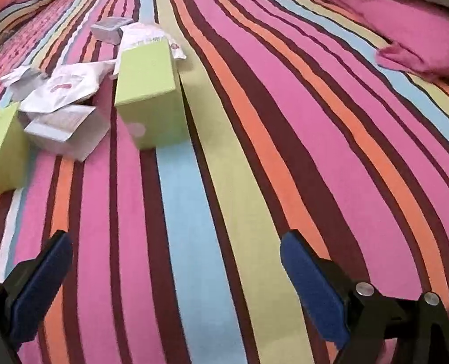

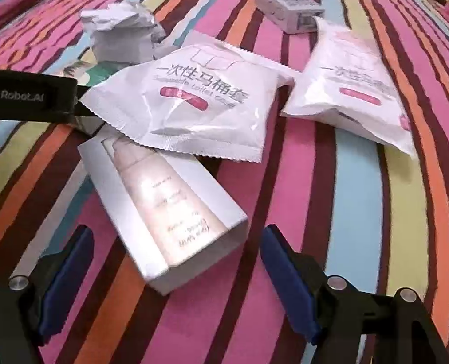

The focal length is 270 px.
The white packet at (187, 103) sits 129 millimeters from the camera.
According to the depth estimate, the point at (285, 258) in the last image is 96 millimeters from the camera.
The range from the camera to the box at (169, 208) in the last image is 103 millimeters.
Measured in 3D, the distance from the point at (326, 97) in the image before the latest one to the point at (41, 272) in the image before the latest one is 252 millimeters.
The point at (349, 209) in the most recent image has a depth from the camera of 142 millimeters.
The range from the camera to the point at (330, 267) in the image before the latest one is 88 millimeters.
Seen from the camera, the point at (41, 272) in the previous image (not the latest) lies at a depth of 73 millimeters.
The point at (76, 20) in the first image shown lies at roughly 534 millimeters from the camera.
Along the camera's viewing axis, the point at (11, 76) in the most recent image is 74 millimeters out.
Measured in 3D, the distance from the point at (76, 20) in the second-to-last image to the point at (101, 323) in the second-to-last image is 708 millimeters.
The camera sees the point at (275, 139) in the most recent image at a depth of 167 millimeters.
